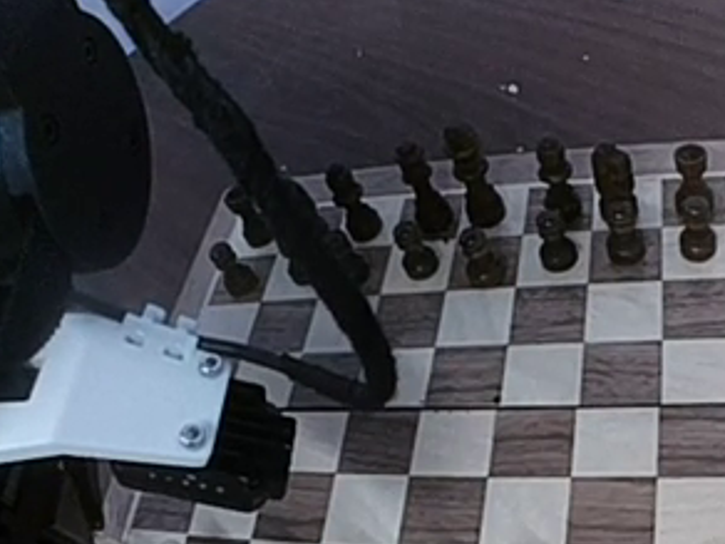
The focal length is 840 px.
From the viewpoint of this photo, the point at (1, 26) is 144 mm away.
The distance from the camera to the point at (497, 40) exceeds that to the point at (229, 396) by 276 mm.
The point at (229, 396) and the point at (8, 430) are 65 mm apart.
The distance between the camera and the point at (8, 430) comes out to 222 mm.
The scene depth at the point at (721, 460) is 266 mm.
